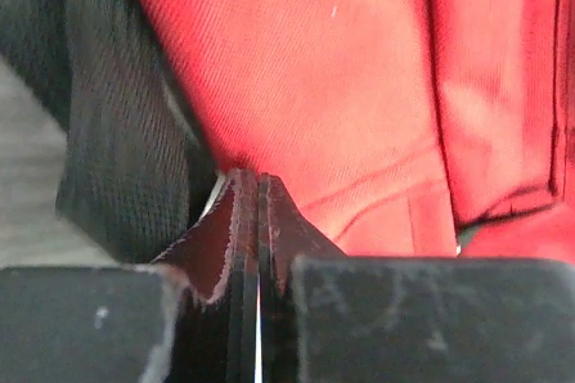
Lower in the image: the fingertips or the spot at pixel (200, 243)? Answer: In the image, the spot at pixel (200, 243) appears lower than the fingertips.
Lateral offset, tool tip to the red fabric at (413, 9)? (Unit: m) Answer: Best guess: 0.053m to the right.
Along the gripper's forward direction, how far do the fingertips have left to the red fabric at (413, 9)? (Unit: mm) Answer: I'd say 56mm.
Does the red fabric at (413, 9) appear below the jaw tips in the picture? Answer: No.
